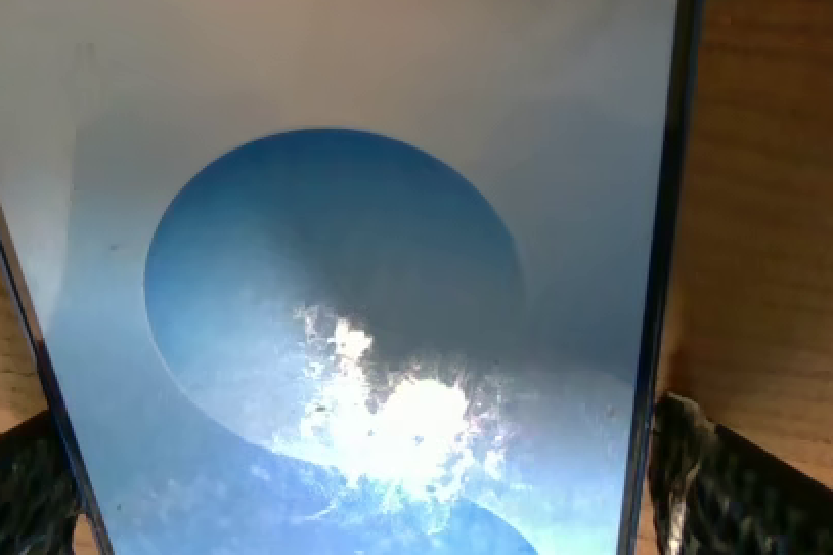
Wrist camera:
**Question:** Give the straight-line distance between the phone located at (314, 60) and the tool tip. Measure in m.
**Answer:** approximately 0.056 metres

